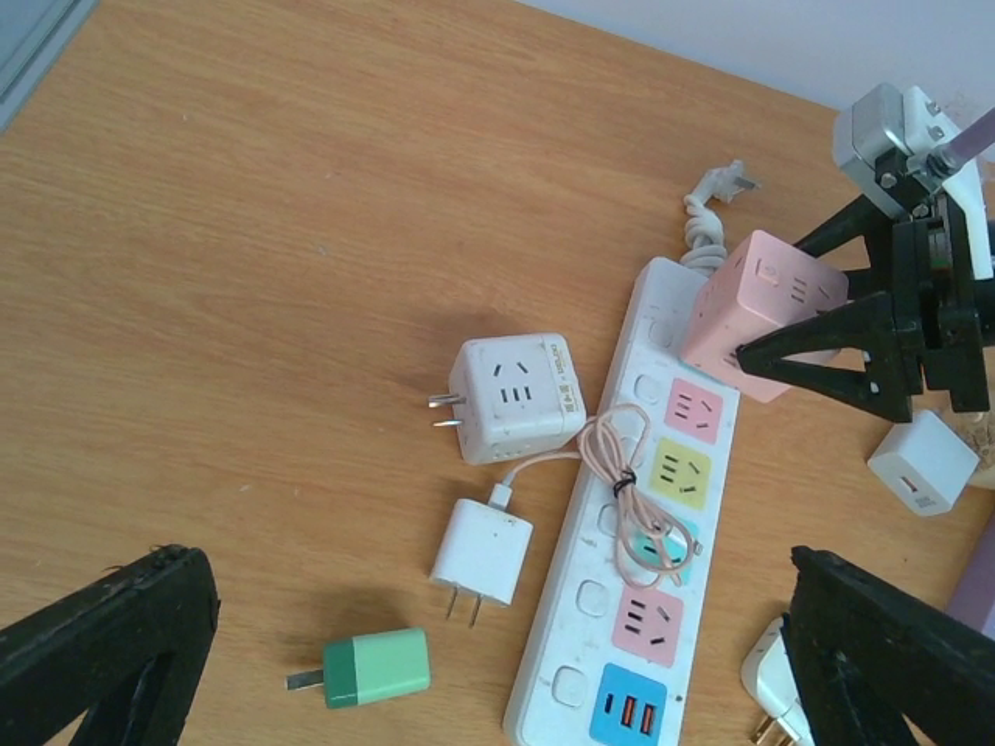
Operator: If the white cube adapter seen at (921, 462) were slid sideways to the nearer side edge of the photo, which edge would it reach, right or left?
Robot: right
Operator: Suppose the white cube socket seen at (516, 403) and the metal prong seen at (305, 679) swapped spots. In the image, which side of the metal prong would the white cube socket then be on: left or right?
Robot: left
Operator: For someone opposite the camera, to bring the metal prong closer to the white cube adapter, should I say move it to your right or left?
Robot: left
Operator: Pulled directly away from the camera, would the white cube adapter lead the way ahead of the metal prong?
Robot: yes
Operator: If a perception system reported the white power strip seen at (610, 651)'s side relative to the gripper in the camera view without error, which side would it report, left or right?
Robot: right
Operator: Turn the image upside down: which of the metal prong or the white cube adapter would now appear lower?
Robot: the white cube adapter
